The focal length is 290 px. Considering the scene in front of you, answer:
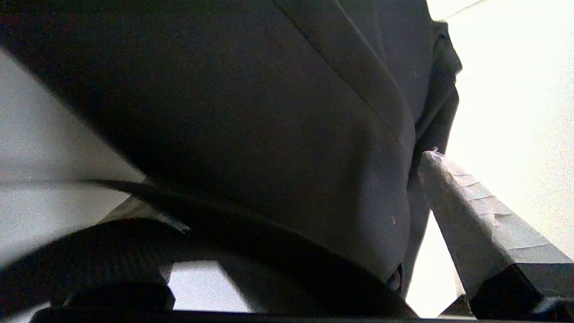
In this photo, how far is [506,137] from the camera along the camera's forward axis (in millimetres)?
448

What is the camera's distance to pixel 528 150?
427 mm

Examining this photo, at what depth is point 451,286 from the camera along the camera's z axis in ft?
1.301

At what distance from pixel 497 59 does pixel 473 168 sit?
7.34 inches

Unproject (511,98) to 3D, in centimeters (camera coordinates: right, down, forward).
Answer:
(35.2, -10.5, 45.5)

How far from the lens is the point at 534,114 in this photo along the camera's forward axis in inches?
16.96

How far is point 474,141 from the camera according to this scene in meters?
0.477

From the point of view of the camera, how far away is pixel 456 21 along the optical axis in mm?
533

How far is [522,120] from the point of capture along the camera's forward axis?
44.0 cm

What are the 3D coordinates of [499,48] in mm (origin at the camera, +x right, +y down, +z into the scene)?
(353, -194, 483)

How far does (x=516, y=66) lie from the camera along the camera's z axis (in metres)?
0.461
